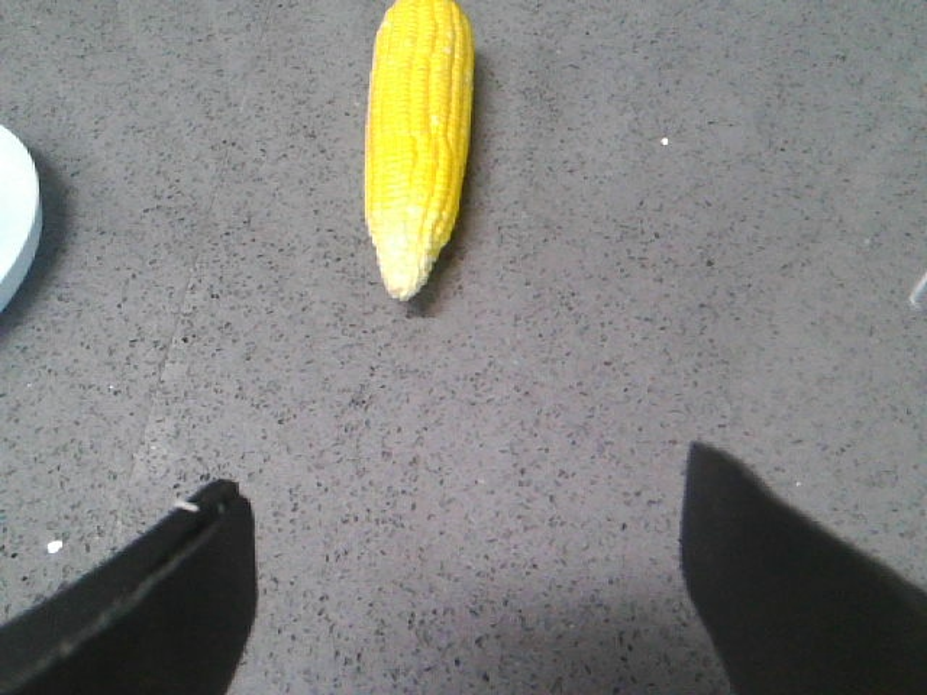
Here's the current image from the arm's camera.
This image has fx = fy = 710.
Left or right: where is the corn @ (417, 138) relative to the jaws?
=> My answer: left.
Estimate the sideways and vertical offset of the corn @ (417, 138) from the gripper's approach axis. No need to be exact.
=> Go 0.02 metres left and 0.04 metres up.
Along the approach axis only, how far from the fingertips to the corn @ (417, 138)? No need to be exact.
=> I'd say 0.23 metres.
